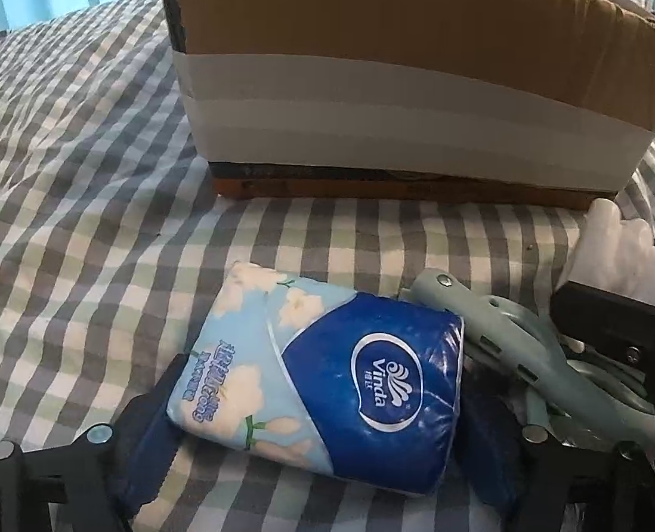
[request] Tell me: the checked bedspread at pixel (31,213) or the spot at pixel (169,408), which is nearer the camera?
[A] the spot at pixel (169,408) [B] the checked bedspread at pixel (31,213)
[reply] [A] the spot at pixel (169,408)
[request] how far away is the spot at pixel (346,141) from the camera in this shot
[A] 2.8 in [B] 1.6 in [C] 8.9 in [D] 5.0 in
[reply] [D] 5.0 in
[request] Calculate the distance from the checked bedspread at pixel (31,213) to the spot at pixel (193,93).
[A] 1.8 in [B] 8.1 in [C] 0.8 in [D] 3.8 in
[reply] [D] 3.8 in
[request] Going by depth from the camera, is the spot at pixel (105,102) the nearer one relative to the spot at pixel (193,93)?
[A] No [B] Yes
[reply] [A] No
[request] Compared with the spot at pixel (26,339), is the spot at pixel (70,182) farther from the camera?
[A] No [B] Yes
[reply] [B] Yes
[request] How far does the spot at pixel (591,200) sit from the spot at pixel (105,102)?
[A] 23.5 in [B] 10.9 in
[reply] [B] 10.9 in
